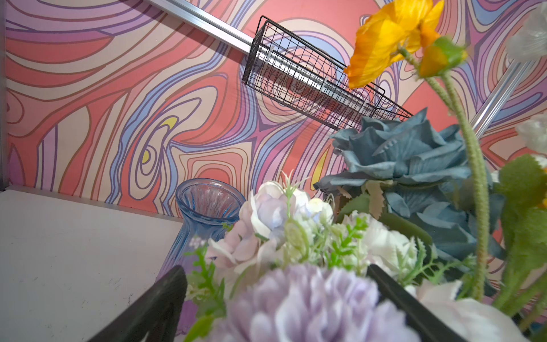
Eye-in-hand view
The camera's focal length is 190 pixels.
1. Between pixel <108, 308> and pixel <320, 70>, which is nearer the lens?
pixel <108, 308>
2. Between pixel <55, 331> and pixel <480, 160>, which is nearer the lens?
pixel <480, 160>
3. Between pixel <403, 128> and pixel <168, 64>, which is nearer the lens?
pixel <403, 128>
